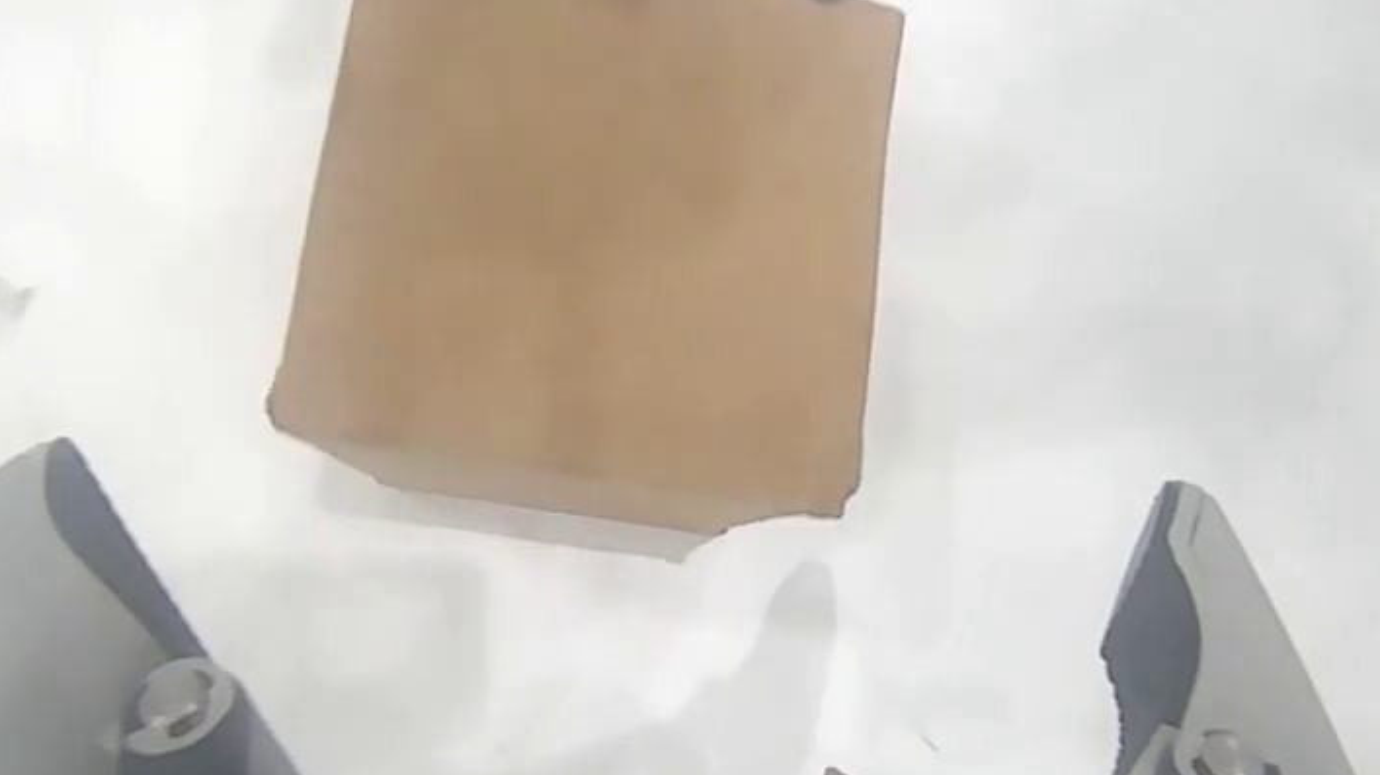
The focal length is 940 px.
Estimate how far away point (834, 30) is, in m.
0.143
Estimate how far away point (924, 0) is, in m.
0.246
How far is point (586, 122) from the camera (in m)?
0.134
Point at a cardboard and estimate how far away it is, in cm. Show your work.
Position in the image: (592, 241)
Endpoints: (319, 171), (875, 287)
Apparent span = sqrt((875 - 319)^2 + (287 - 171)^2) = 568 px
Physical span ≈ 8.1 cm
Depth = focal length * physical span / apparent span = 940 * 8.1 / 568 = 13.4 cm
